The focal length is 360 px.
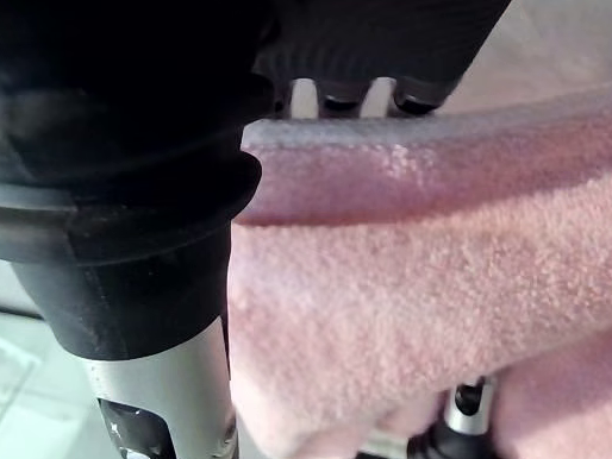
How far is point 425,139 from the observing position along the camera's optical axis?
0.278 ft

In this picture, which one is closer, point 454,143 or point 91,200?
point 91,200

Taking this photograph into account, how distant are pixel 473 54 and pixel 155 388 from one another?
0.092 metres

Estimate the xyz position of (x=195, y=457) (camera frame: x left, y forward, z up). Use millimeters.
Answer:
(24, 77, -50)

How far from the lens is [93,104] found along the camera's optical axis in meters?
0.047

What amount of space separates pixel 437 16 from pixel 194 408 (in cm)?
8.9

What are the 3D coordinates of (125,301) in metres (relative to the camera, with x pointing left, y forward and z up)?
(0.029, 0.058, -0.012)

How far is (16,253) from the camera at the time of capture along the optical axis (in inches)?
2.13

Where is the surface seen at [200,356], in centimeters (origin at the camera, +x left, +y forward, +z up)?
(2.1, 7.0, -2.5)

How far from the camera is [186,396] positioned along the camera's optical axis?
0.235 ft

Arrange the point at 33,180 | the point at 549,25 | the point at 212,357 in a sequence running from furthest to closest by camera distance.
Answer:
the point at 549,25
the point at 212,357
the point at 33,180

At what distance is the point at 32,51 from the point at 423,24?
61mm

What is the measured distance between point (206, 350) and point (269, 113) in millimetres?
48

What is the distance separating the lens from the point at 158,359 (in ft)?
0.213

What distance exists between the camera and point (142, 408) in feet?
0.228

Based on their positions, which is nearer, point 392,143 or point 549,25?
point 392,143

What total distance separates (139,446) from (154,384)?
0.70 inches

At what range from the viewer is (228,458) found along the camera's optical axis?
0.086m

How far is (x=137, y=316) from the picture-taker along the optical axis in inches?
2.37

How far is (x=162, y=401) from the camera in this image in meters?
0.070

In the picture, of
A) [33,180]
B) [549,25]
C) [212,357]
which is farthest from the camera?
[549,25]

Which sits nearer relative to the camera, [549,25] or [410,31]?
[410,31]

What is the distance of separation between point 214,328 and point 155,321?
0.041 ft
